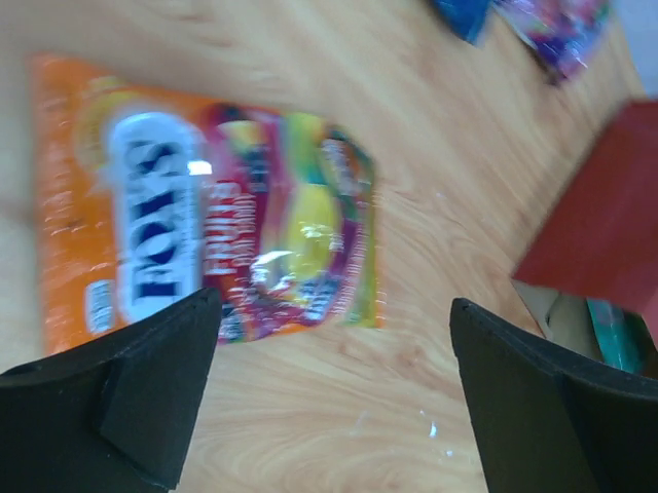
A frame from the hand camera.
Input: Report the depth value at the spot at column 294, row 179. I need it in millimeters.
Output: Maybe 205 millimetres.
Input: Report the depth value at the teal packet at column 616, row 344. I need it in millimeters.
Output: Maybe 475 millimetres.
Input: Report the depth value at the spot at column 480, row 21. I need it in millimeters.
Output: Maybe 279 millimetres.
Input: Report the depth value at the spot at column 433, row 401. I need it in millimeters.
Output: Maybe 349 millimetres.
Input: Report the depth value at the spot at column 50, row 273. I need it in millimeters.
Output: Maybe 173 millimetres.
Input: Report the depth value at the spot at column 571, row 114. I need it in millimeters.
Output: Maybe 408 millimetres.
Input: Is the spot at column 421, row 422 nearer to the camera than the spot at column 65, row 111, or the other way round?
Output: The spot at column 65, row 111, by the look of it.
